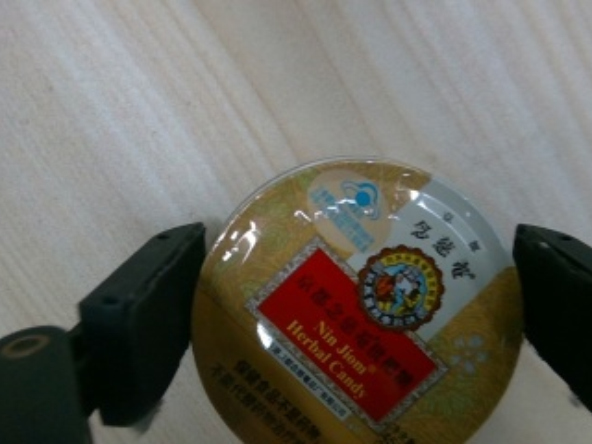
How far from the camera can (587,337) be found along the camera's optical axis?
0.064 m

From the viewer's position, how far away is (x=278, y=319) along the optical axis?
3.27 inches

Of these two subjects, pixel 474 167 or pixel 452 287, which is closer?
pixel 452 287

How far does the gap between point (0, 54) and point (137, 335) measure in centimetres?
8.2

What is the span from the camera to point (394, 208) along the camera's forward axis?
0.071 m

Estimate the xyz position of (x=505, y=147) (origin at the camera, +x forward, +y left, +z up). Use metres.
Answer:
(0.100, -0.054, 0.019)

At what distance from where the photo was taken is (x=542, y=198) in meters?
0.102

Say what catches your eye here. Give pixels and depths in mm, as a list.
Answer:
- round candy tin (357, 313): 80 mm

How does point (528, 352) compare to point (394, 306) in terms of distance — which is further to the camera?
point (528, 352)

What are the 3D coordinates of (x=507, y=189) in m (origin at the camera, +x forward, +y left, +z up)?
(0.101, -0.055, 0.008)

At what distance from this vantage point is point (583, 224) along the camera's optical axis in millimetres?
102

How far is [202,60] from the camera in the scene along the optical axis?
0.099 meters

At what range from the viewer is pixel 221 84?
0.326 ft

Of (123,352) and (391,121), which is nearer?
(123,352)

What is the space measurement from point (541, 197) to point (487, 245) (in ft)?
0.142

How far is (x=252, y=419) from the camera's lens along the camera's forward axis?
8.5 cm
